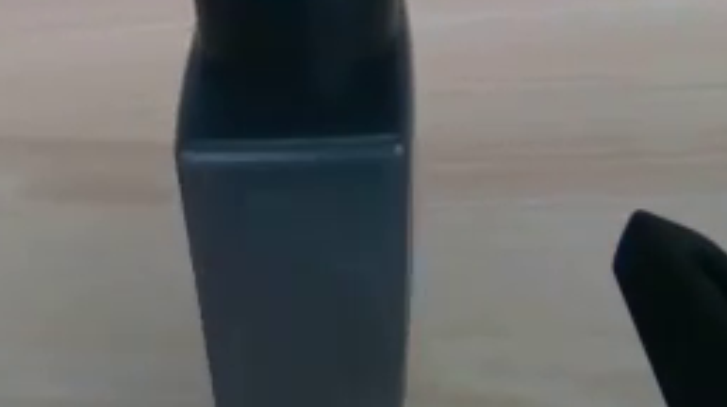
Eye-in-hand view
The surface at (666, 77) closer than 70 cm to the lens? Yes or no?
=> yes
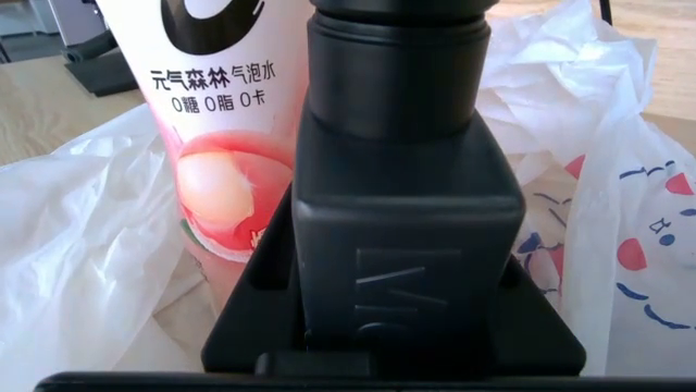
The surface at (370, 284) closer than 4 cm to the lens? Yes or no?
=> no
